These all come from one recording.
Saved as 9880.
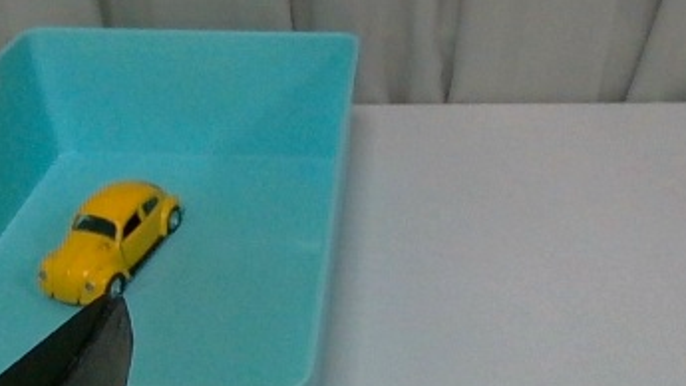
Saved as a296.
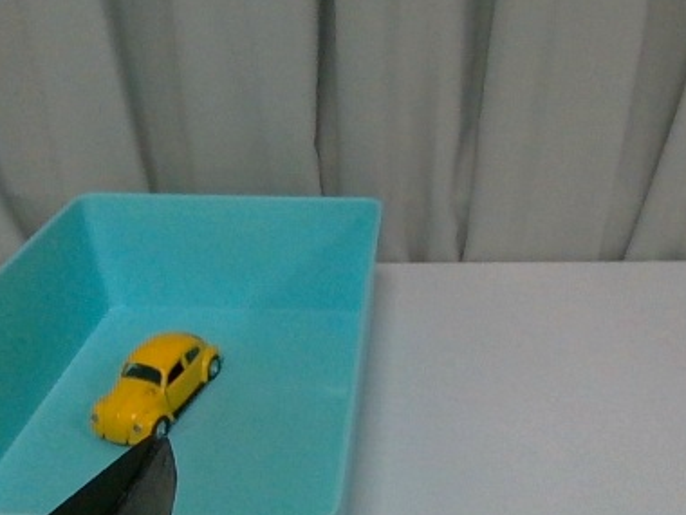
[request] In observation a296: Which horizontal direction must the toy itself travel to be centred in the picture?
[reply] Right.
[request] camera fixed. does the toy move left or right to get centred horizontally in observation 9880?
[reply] Right.
